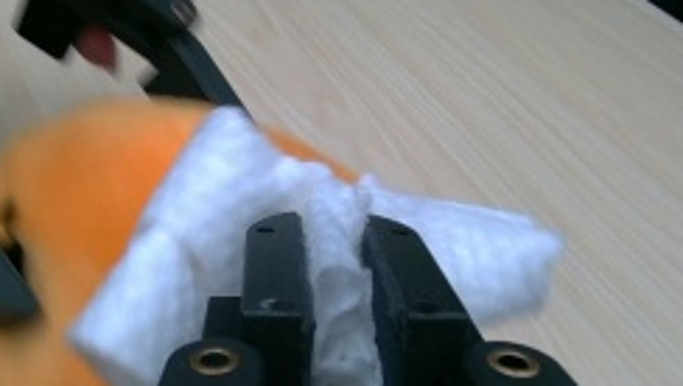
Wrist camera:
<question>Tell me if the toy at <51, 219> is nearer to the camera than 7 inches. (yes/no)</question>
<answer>yes</answer>
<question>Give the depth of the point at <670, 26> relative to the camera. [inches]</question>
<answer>20.5 inches</answer>
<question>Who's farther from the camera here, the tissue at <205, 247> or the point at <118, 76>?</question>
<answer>the point at <118, 76></answer>
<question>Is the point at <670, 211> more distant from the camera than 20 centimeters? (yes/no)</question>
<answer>yes</answer>
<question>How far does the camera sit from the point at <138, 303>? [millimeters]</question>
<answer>85 millimeters</answer>
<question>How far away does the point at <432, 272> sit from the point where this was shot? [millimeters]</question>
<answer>84 millimeters</answer>
